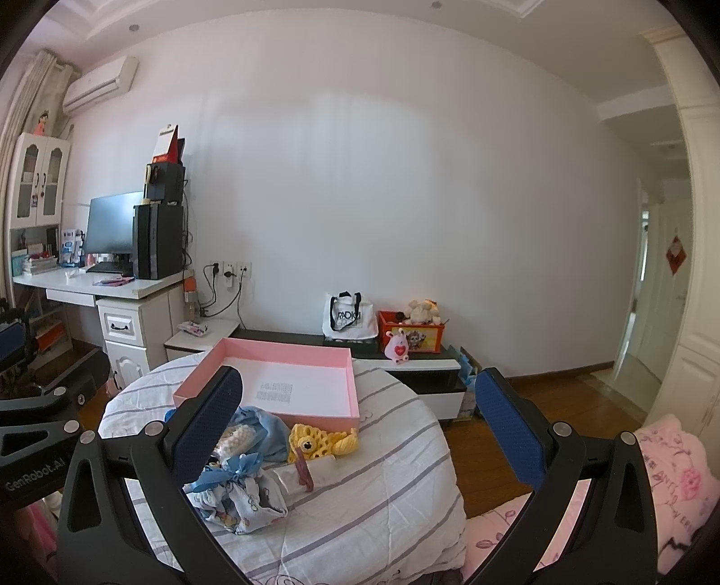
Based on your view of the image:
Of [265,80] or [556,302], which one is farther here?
[556,302]

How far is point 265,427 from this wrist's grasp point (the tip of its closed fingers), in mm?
263

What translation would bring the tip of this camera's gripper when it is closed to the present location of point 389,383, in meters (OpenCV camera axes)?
(0.064, 0.153, 0.415)

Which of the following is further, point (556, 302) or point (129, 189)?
point (556, 302)

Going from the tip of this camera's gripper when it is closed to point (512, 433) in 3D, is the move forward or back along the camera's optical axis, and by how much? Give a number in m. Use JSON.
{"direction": "back", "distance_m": 0.056}

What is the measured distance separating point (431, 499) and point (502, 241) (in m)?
1.68

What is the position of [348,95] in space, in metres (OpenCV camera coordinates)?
(-0.052, -1.156, 1.349)

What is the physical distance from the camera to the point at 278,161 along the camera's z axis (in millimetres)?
1403

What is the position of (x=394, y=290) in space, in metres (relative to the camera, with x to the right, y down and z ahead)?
(0.220, -0.004, 1.601)

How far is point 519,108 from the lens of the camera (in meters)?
1.41

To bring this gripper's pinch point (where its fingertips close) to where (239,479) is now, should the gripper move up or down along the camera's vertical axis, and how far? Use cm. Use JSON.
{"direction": "down", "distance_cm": 15.3}

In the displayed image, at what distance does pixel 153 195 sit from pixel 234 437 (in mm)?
1520

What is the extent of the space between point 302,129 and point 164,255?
102.8 cm

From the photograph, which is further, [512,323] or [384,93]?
[512,323]

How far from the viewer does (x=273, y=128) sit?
135.8cm

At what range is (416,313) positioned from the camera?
4.809 feet

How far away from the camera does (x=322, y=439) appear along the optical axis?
321 mm

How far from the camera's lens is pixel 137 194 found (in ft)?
4.01

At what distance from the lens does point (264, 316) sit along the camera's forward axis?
1.57 metres

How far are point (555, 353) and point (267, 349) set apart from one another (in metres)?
2.26

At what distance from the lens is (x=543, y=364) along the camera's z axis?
184.3cm

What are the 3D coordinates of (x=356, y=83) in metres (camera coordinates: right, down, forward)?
(-0.004, -1.248, 1.335)

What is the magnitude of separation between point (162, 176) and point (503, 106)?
2.20m

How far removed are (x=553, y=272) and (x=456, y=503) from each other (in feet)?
6.47

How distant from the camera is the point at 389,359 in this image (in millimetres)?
1370
